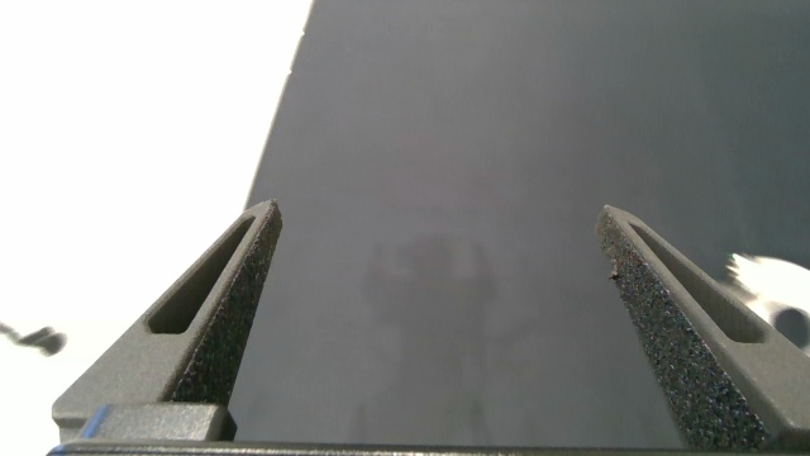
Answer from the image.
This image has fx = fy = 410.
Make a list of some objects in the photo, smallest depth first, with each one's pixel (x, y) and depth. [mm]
- small dark object: [730, 381], 71 mm
- white object: [772, 285], 405 mm

